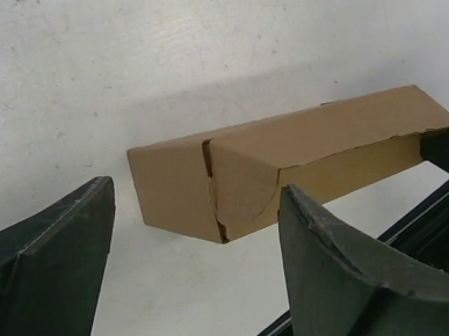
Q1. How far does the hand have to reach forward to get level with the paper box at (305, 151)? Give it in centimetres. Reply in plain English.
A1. Measured along the approach axis, the fingertips are short of the paper box at (305, 151) by 4.4 centimetres.

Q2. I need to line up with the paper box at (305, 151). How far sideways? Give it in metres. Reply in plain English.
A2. Measured left/right from the fingertips, the paper box at (305, 151) sits 0.047 metres to the right.

